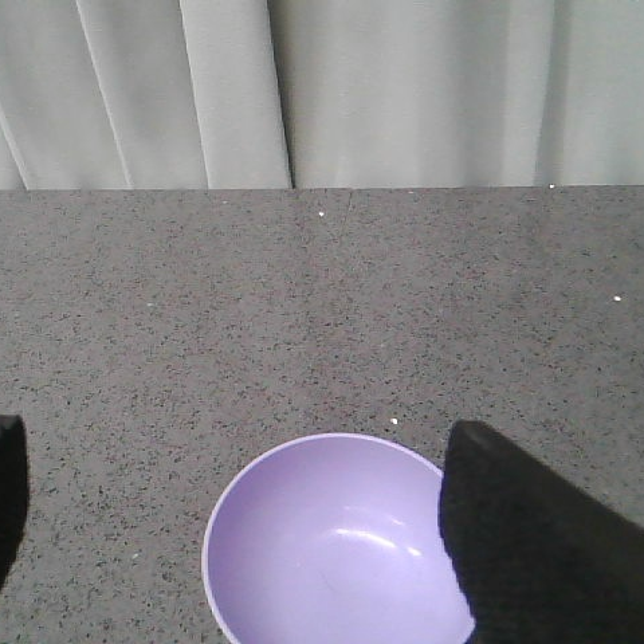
Quick one: fingertip distance to the bowl?
A. 956 mm
B. 265 mm
C. 503 mm
D. 1817 mm
-> B.
